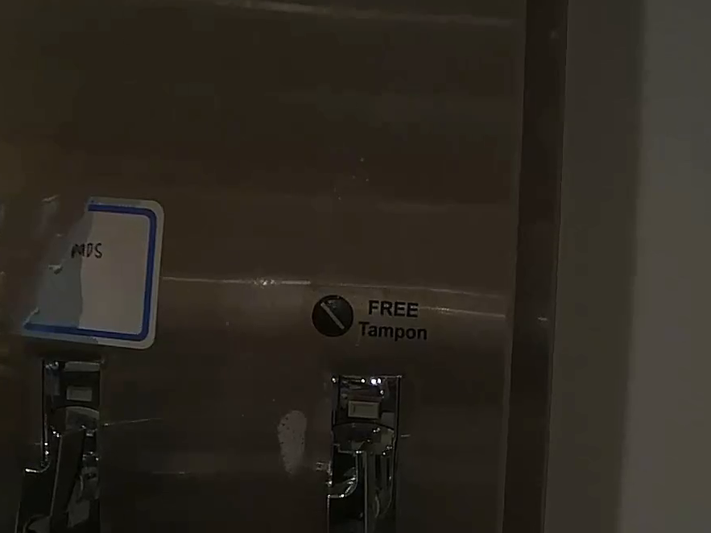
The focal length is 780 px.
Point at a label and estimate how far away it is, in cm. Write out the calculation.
Location: (96, 291)
Edge pixels: (86, 342), (99, 197)
Apparent size = √((99 - 86)² + (342 - 197)²) = 146 px
Physical size ≈ 5.9 cm
Depth = focal length × physical size / apparent size = 780 × 5.9 / 146 = 31.5 cm
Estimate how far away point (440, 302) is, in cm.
29.8
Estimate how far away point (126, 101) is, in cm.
30.6
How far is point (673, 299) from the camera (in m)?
0.34
